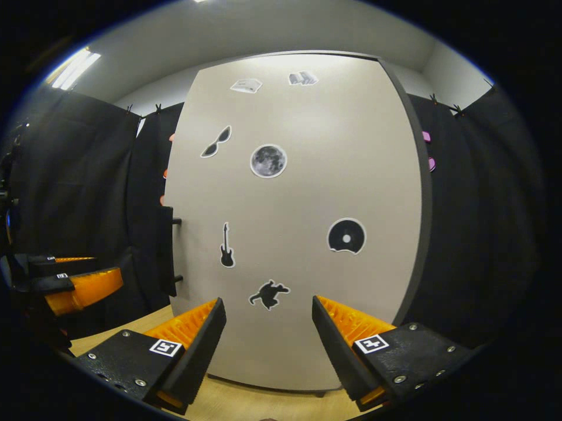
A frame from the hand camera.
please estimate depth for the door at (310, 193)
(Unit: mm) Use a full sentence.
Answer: Relative to the camera, the door at (310, 193) sits at a depth of 225 mm.
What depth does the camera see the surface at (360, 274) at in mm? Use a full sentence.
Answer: In camera coordinates, the surface at (360, 274) has a depth of 202 mm.
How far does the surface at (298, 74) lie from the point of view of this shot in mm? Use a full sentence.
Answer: The distance from the camera to the surface at (298, 74) comes out to 240 mm.
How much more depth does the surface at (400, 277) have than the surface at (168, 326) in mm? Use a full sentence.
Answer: Compared with the surface at (168, 326), the surface at (400, 277) is farther from the lens by 107 mm.
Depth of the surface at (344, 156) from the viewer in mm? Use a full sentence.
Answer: Along the camera's viewing axis, the surface at (344, 156) is 216 mm out.
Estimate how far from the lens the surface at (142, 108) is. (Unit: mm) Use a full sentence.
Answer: The distance from the camera to the surface at (142, 108) comes out to 1091 mm.
